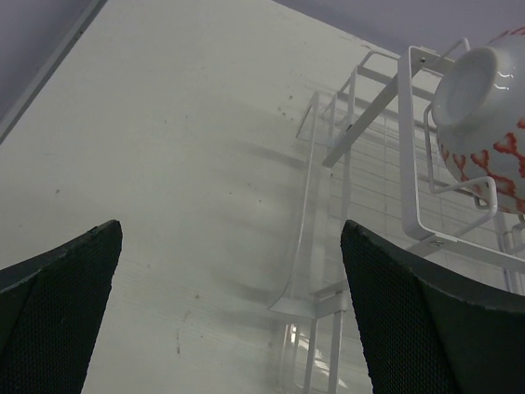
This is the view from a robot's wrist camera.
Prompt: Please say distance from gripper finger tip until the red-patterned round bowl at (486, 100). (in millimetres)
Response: 160 millimetres

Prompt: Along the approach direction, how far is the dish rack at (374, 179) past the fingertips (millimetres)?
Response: 277 millimetres

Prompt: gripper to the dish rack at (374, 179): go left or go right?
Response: Right

